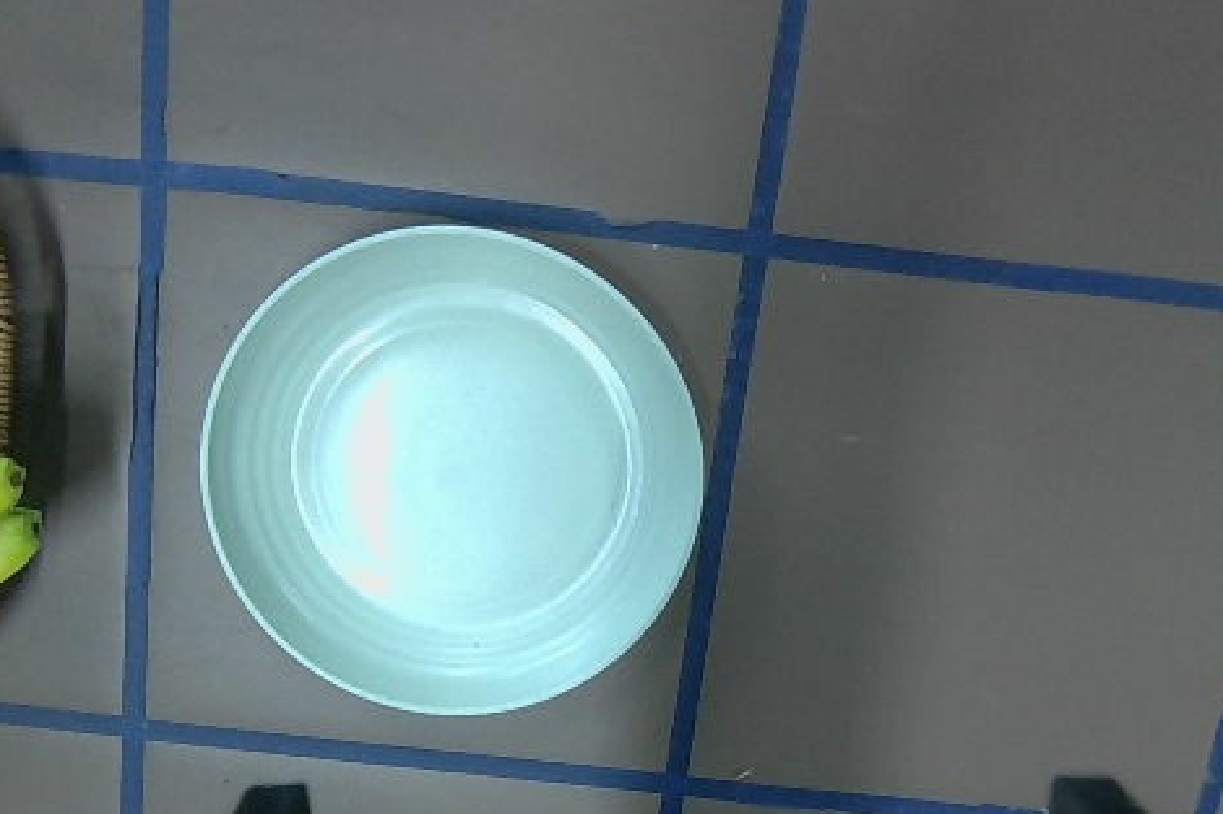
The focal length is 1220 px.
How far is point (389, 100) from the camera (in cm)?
46.4
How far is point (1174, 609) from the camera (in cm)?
52.0
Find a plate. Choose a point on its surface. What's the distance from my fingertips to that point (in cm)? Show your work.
Where the fingertips would meet: at (677, 804), depth ≈ 15.9 cm
Plate: at (451, 440), depth ≈ 49.0 cm
Ahead = object depth − fingertip depth = 49.0 − 15.9 = 33.1 cm
Right of the fingertips ≈ -6.7 cm
Down from the fingertips ≈ -6.6 cm
Total distance = √(ahead² + right² + down²) = √(33.1² + (-6.7)² + (-6.6)²) = 34.4 cm
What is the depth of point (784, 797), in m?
0.541
